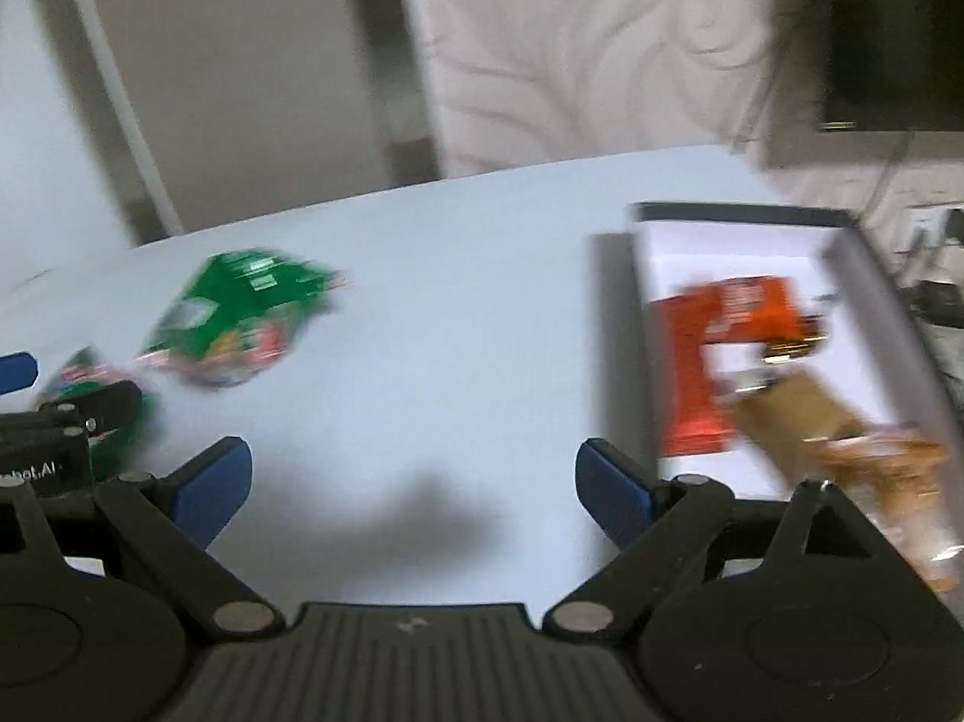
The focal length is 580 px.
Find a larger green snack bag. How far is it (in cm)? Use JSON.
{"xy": [238, 317], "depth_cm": 33.1}
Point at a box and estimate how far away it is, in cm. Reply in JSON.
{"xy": [875, 362], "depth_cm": 26.0}
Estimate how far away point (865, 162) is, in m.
0.60
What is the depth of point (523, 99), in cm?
59.6
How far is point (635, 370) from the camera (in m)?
0.30
